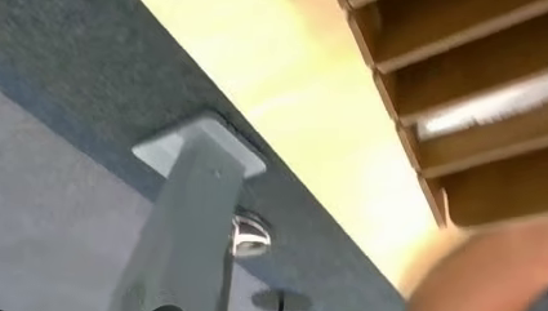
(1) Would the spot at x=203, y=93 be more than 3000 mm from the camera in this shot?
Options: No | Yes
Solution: No
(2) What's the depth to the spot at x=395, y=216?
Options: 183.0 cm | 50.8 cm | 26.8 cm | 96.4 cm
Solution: 50.8 cm
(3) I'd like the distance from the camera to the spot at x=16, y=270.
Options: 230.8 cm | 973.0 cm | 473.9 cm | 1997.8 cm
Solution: 230.8 cm
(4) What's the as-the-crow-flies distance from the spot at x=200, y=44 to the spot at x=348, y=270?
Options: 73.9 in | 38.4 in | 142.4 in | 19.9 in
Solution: 73.9 in
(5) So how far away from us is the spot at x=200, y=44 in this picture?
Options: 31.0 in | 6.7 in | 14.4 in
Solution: 14.4 in
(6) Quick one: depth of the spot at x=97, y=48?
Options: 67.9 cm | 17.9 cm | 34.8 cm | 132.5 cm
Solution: 132.5 cm
